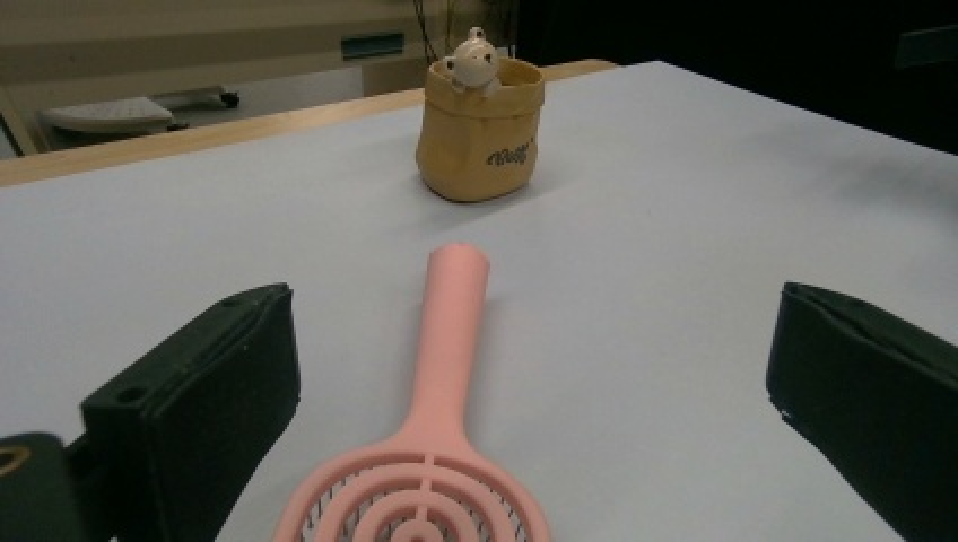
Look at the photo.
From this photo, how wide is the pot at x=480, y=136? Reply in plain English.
A grasp on the pot at x=480, y=136 requires a jaw opening of about 7.4 cm.
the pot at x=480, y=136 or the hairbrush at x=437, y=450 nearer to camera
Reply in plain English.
Checking the pot at x=480, y=136 against the hairbrush at x=437, y=450, the one with less depth is the hairbrush.
